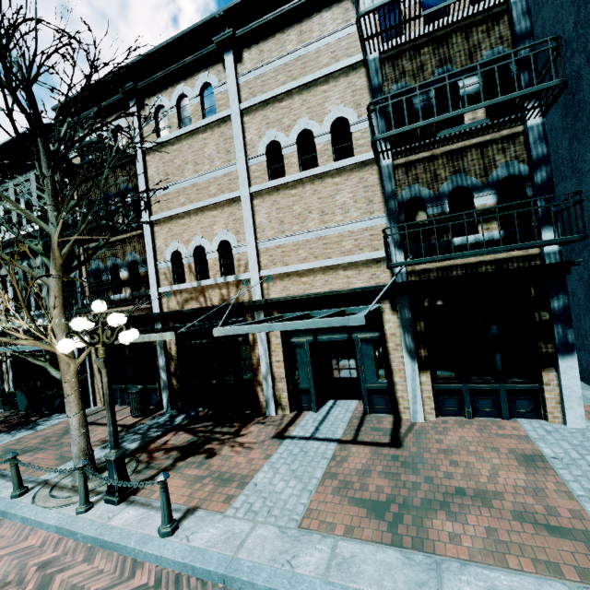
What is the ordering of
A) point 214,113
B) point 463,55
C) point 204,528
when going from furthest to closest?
point 214,113 → point 463,55 → point 204,528

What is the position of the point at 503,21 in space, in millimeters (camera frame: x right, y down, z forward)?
(4518, -5914, 6383)

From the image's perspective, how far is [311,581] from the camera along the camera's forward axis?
3.43 metres

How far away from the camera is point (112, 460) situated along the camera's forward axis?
17.6ft

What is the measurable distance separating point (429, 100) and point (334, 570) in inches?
355

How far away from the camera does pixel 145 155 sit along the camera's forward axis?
34.0ft

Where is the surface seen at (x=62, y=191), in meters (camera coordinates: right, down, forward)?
(-9.22, -4.11, 11.68)

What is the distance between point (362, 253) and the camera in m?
7.66

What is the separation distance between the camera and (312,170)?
8.01m

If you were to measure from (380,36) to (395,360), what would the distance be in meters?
8.10

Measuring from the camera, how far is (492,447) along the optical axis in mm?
5730

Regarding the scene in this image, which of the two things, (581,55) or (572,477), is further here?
(581,55)

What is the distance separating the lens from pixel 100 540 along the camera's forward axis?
178 inches

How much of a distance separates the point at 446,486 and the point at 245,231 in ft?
24.6

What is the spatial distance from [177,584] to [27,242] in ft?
22.9

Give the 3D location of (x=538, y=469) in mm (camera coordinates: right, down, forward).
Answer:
(4075, 2919, 4930)

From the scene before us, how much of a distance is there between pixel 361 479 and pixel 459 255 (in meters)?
4.48

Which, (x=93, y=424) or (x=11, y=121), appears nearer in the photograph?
(x=11, y=121)

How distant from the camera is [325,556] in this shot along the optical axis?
3.74m

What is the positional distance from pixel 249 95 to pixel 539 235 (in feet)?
27.6

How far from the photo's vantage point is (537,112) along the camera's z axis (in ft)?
19.2

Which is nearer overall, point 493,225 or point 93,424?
point 493,225

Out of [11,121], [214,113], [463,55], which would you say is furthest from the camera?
[214,113]
